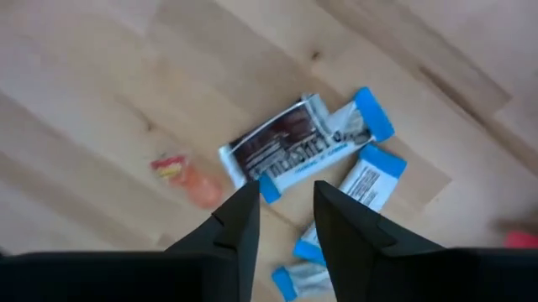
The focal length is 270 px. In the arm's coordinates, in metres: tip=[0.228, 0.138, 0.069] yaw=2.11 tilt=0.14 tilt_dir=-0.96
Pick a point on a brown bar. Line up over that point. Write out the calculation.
Brown bar: pixel (282, 149)
Where the gripper would land: (300, 142)
Gap right in the picture ≈ -0.011 m
Gap up in the picture ≈ -0.005 m
Picture right, in the arm's axes = (cos(yaw), sin(yaw)) = (cos(2.11), sin(2.11)) = (-0.513, 0.858)
Picture up, in the arm's axes = (-sin(yaw), cos(yaw)) = (-0.858, -0.513)
Move = gap right × picture right + gap up × picture up = -0.011 × (-0.513, 0.858) + (-0.005) × (-0.858, -0.513) = (0.010, -0.007) m
Goal = tip + move = (0.228, 0.138) + (0.010, -0.007) = (0.238, 0.131) m
Length of the move = √(0.010² + (-0.007)²) = 0.012 m
Lined up already (within 0.02 m)? 0.012 < 0.02, so yes
